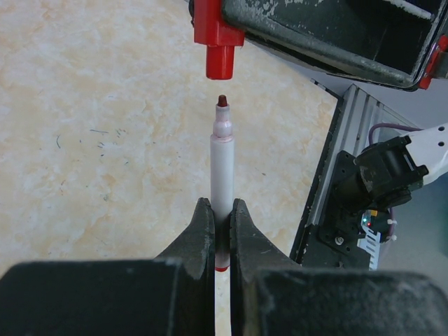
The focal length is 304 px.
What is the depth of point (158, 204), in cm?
41.4
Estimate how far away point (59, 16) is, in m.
0.501
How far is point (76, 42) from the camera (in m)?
0.490
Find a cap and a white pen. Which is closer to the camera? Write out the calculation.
Cap: pixel (219, 43), depth: about 8.9 cm
White pen: pixel (222, 157), depth: about 11.5 cm
Compare the depths: 8.9 < 11.5
Answer: cap
